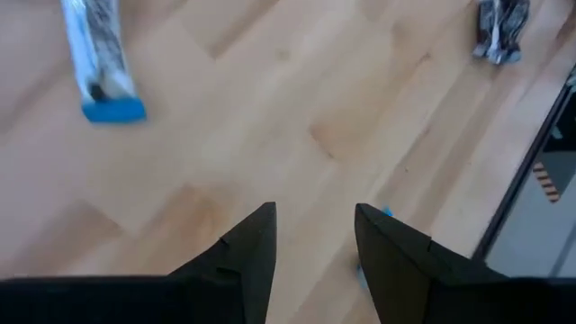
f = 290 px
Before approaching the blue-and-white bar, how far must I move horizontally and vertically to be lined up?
Left 12.4 cm and up 5.9 cm.
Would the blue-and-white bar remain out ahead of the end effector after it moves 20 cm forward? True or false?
False.
